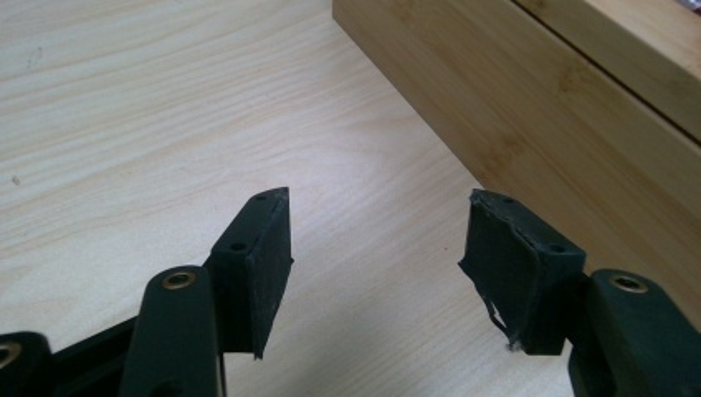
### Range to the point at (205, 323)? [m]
approx. 0.06 m

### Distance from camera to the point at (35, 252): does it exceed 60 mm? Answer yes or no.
yes

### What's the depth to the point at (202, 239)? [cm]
approx. 15 cm

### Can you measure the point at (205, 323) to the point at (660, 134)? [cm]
approx. 12 cm

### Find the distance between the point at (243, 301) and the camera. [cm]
approx. 7 cm

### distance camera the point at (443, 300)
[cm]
approx. 14 cm

